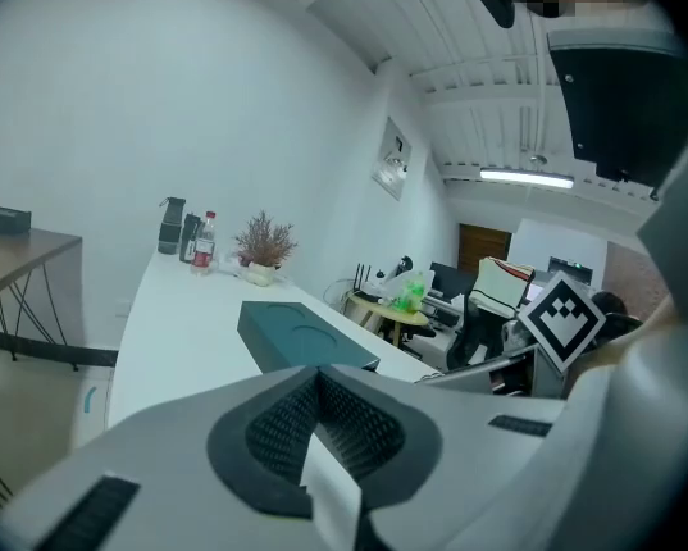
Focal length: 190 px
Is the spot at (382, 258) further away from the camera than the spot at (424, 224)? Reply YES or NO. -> NO.
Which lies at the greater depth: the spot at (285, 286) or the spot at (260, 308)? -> It would be the spot at (285, 286).
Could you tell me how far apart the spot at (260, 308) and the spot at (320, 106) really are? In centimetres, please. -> That's roughly 164 cm.
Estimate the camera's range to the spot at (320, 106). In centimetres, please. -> Roughly 121 cm from the viewpoint.
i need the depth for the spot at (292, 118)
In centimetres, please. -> Looks like 109 cm.
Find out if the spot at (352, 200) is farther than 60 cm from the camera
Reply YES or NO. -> YES.
